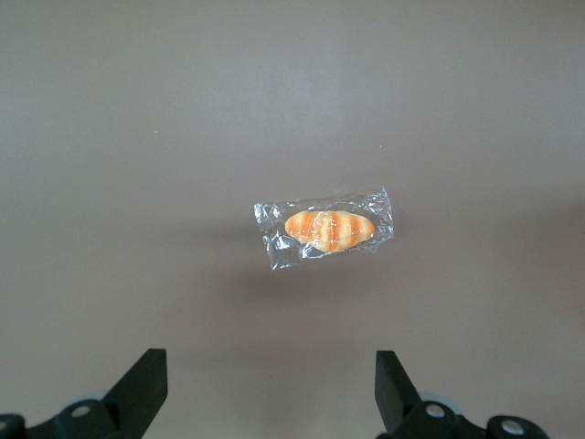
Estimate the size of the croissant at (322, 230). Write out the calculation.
Real span ≈ 13.0 cm
Edge pixels: (286, 230), (373, 232)
Apparent span = √((373 - 286)² + (232 - 230)²) = 87 px
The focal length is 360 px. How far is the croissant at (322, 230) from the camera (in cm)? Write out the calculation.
Distance from the camera = focal length × real span / apparent span = 360 × 13.0 / 87 = 53.8 cm
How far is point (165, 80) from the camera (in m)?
0.511
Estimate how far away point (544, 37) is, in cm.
50.0
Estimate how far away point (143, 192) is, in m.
0.543
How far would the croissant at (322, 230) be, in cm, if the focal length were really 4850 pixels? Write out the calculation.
Distance from the camera = focal length × real span / apparent span = 4850 × 13.0 / 87 = 724.7 cm
